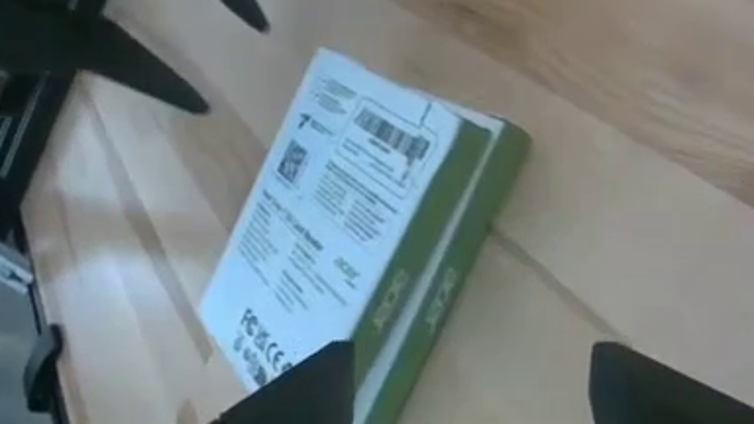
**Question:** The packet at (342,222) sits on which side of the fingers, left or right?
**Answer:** left

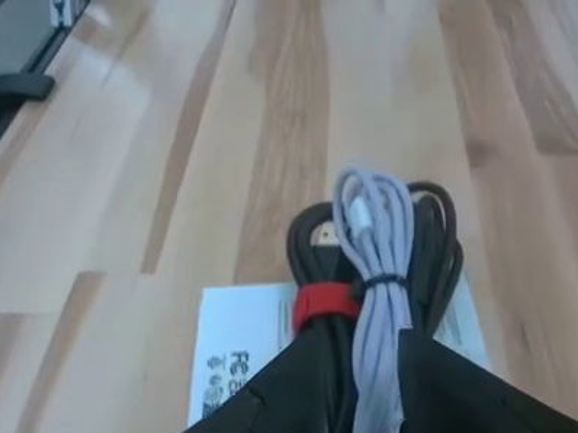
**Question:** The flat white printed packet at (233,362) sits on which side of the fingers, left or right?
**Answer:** left

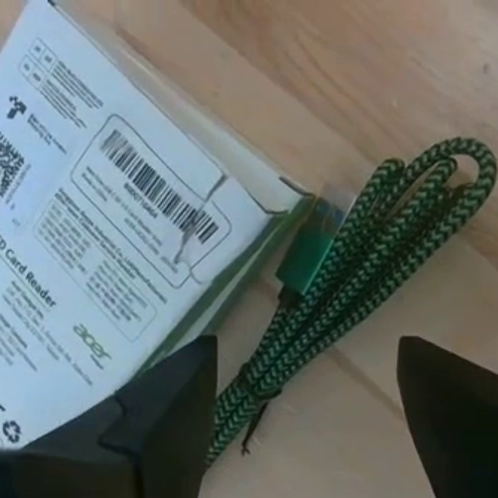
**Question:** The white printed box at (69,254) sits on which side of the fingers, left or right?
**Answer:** left

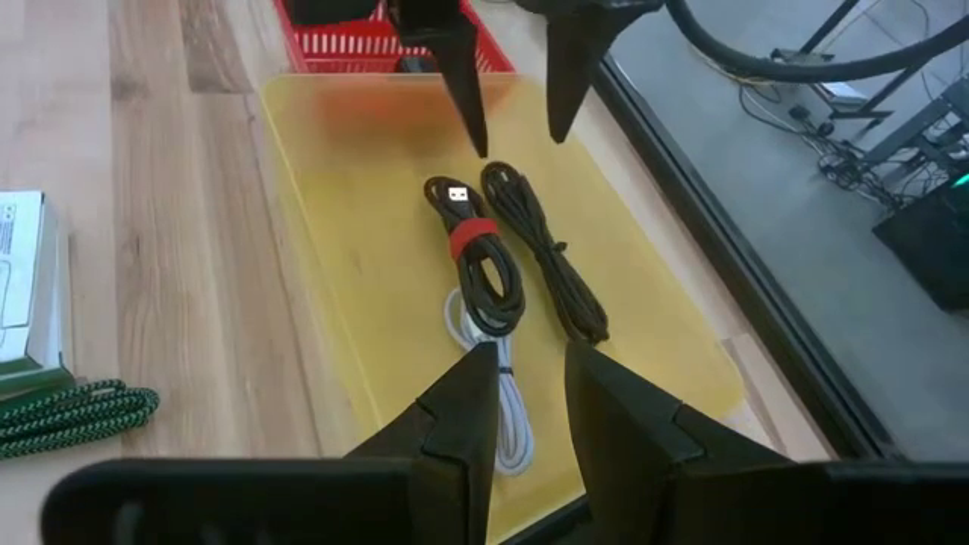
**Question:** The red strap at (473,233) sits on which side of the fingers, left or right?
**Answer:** left

